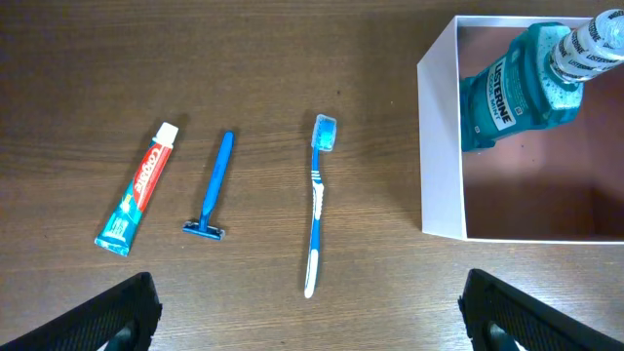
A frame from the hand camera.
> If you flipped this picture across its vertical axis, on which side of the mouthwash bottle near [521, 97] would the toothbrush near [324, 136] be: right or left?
right
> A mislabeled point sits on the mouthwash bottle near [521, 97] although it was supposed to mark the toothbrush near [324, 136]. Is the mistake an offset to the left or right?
right
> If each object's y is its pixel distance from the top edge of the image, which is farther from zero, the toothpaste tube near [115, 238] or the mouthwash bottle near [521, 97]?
the toothpaste tube
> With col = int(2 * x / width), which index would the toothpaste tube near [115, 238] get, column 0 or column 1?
column 0
